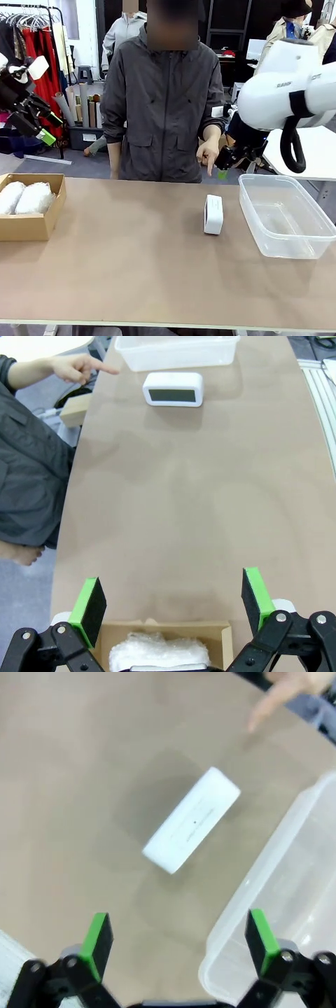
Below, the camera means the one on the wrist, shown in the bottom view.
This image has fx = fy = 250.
Q1. camera to the bare clock at (191, 820) distance pls
Answer in cm. Digits only.
A1. 29.5

Q2. What is the direct line distance between the bare clock at (191, 820) and pixel (333, 754) (cm)? Digits only.
A2. 28.5

Q3. Give me the direct distance from pixel (5, 741) to pixel (119, 963). Answer in cm. Digits only.
A3. 43.0

Q4. In this picture, how far from the camera is pixel (61, 717) (cm)? Digits only.
A4. 35.7

Q5. Tell me the distance from the viewpoint to pixel (113, 827). Answer in cm. Digits only.
A5. 37.1

